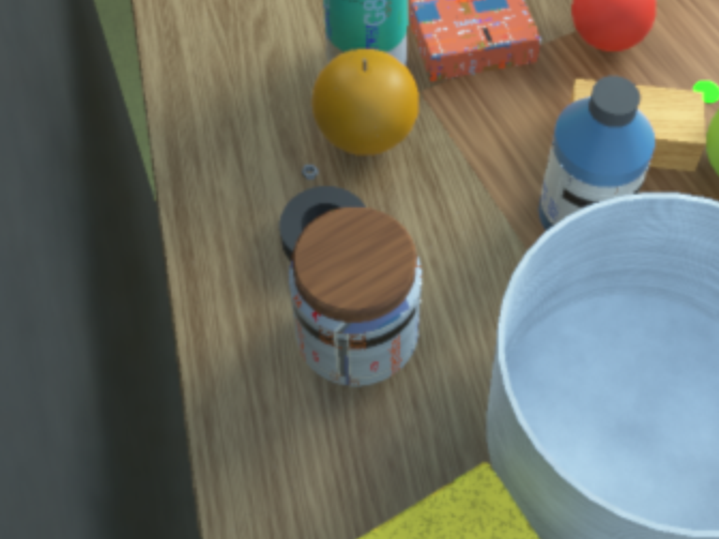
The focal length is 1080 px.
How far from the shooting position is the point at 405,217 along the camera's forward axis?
748mm

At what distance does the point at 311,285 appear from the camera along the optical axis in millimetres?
612

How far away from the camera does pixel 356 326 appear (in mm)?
617

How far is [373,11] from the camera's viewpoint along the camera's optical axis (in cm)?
73.2

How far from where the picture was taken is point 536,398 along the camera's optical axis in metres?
0.673

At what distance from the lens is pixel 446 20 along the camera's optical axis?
80.4 cm

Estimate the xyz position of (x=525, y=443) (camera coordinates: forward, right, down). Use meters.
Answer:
(0.554, 0.085, 0.089)

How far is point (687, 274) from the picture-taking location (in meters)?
0.674

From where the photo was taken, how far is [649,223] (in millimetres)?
637

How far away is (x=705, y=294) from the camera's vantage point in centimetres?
68.2
